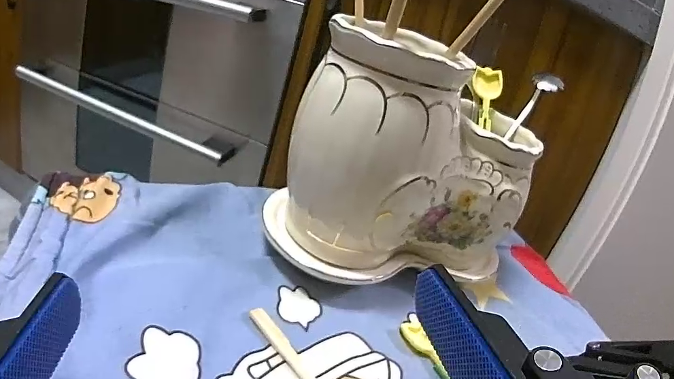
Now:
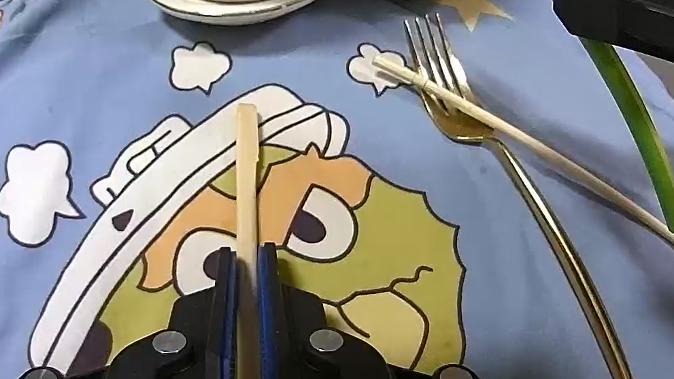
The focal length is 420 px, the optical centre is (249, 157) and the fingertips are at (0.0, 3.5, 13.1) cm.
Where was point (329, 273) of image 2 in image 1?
out of view
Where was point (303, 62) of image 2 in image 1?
[371, 319]
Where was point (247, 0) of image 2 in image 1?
[345, 266]
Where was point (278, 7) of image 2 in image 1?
[369, 279]
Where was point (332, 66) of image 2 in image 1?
[390, 326]
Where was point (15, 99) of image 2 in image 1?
[144, 281]
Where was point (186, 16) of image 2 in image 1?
[301, 267]
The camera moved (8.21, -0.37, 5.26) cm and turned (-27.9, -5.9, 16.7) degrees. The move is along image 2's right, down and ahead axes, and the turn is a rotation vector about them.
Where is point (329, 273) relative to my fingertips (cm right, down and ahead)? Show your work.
Same point in image 1: out of view, so can't triangulate
Estimated depth ≈ 12.7 cm
Right of the camera = (x − centre x) × depth / focal length = (329 − 249) × 12.7 / 420 = 2.4 cm
Down from the camera = (y − centre y) × depth / focal length = (273 − 157) × 12.7 / 420 = 3.5 cm
Offset = (right, down, depth) − fingertips = (2.4, 3.5, 12.7) − (0.0, 3.5, 13.1) = (2.4, 0.0, -0.4) cm
If I closed now, would that point be between the fingertips? maybe
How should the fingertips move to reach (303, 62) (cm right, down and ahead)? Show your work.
Same point in image 1: (371, 319)
Lens distortion: too large to triangulate
Estimated depth ≈ 18.3 cm
Right of the camera ≈ 2.4 cm
Down from the camera ≈ -4.3 cm
Offset = (right, down, depth) − fingertips = (2.4, -4.3, 18.3) − (0.0, 3.5, 13.1) = (2.4, -7.8, 5.2) cm
If I closed now, would that point be between the fingertips? no
